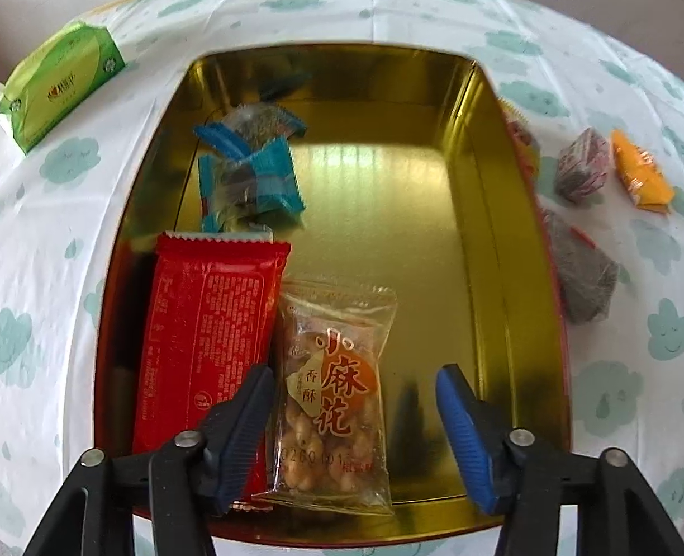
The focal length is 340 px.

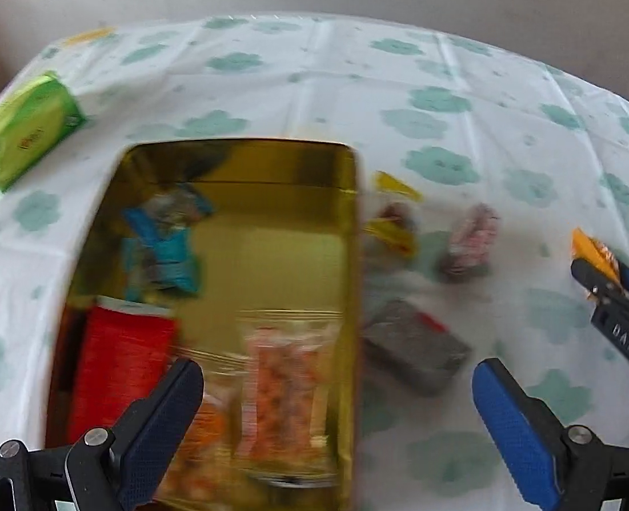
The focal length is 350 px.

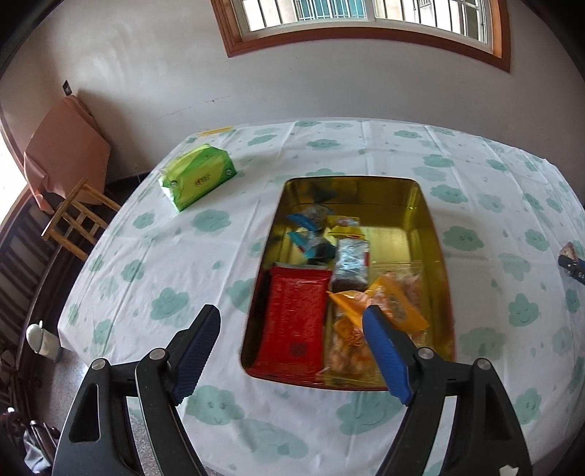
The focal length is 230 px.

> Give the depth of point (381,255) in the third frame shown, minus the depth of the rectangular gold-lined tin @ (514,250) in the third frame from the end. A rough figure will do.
11 centimetres
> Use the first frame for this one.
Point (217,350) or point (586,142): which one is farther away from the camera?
Point (586,142)
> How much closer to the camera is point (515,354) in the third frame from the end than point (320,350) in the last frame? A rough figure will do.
3 centimetres
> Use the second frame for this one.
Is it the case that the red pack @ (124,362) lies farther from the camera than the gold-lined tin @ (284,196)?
No
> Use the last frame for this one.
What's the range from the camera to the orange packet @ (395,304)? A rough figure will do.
17 centimetres
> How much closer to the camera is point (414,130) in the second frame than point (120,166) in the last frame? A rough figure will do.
138 centimetres
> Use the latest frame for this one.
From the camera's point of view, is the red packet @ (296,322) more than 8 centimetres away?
Yes
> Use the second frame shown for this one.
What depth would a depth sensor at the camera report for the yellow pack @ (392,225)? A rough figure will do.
23 centimetres
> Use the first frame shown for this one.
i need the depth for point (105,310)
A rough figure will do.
11 centimetres
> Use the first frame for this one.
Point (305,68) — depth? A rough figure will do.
19 centimetres
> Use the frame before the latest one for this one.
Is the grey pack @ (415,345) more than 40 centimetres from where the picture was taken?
No
